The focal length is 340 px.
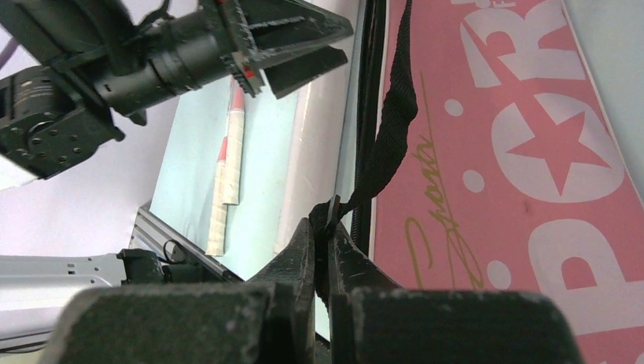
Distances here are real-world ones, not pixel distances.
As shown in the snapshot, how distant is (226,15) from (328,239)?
0.21 meters

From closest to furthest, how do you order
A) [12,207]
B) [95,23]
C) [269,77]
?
[95,23]
[269,77]
[12,207]

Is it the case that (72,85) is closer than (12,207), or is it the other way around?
(72,85)

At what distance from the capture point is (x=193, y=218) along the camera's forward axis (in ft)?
2.15

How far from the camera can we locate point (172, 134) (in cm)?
76.1

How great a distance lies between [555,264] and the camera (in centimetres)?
24.6

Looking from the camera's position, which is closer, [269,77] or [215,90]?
[269,77]

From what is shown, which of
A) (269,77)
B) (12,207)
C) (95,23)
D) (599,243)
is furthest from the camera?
(12,207)

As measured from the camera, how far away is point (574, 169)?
27.7 centimetres

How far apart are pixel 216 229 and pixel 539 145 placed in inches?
18.84

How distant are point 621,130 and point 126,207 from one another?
0.88m

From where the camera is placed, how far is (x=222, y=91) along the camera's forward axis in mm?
660

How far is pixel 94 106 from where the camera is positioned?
0.27 metres

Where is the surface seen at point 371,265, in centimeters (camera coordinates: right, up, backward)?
(1.3, -2.3, -9.2)

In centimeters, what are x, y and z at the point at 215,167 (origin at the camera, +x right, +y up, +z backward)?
(-19.9, 2.6, -63.2)

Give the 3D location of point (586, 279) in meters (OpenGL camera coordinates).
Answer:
(0.193, -0.071, -0.242)

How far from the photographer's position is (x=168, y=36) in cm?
26.7

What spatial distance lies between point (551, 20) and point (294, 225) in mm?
336

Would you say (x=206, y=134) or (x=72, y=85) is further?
(x=206, y=134)

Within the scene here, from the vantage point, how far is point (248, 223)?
1.804 feet

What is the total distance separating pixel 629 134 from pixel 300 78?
0.28m

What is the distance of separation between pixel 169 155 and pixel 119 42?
542 millimetres

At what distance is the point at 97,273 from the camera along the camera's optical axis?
45.4cm
